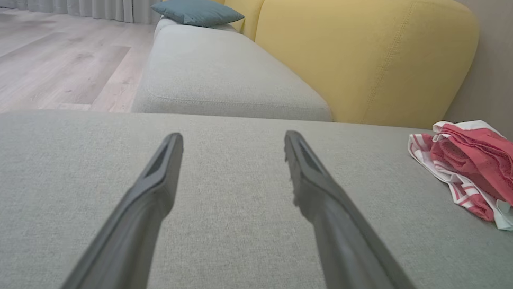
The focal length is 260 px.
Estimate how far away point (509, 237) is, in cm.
30.6
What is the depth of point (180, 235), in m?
0.244
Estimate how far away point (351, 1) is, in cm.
81.7
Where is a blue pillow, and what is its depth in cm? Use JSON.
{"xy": [195, 12], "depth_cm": 165.4}
